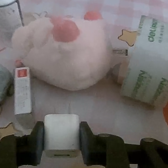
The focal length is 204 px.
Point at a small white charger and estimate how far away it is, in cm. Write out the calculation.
Pixel: (61, 133)
Edge pixels: (61, 114), (62, 157)
Apparent size = √((62 - 61)² + (157 - 114)²) = 43 px
Actual size ≈ 2.9 cm
Distance = focal length × actual size / apparent size = 204 × 2.9 / 43 = 13.8 cm
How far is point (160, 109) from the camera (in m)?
0.20
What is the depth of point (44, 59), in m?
0.18
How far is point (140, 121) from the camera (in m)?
0.19
